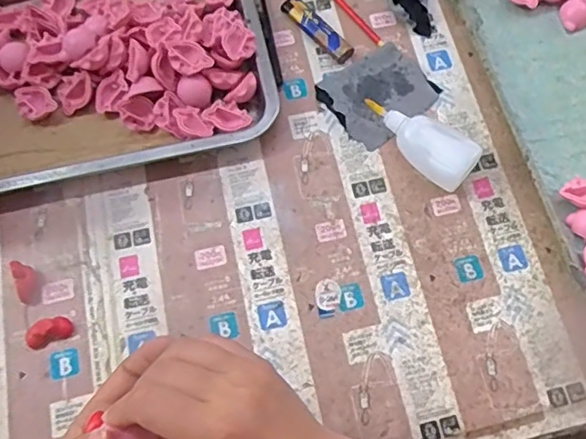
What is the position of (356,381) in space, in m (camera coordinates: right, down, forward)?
(0.047, 0.118, 0.418)

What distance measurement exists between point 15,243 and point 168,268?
12.4 centimetres

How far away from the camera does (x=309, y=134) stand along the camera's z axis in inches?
19.40

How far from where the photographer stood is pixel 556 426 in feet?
1.33

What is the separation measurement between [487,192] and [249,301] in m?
0.21

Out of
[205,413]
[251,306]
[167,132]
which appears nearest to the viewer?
[205,413]

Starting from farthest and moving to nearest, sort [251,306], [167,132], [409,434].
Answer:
[167,132] > [251,306] > [409,434]

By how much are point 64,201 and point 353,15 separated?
30.1 centimetres

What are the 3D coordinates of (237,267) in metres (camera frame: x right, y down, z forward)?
(-0.042, 0.037, 0.455)

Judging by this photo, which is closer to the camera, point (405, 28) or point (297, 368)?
point (297, 368)

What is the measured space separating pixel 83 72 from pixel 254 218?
19.0 cm

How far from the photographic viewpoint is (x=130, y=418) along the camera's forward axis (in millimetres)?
278

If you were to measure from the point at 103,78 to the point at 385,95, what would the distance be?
0.789 feet

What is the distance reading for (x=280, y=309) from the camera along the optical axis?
1.446 feet

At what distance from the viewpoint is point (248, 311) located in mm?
442

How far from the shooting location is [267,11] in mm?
532

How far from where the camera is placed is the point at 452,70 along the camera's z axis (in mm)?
509

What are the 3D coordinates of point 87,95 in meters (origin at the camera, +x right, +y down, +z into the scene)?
(-0.173, -0.105, 0.503)

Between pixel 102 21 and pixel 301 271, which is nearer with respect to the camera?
pixel 301 271

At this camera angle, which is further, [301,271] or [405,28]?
[405,28]

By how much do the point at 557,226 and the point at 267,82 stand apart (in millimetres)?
260

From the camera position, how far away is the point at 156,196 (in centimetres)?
48.4

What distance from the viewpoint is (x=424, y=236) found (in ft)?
1.49
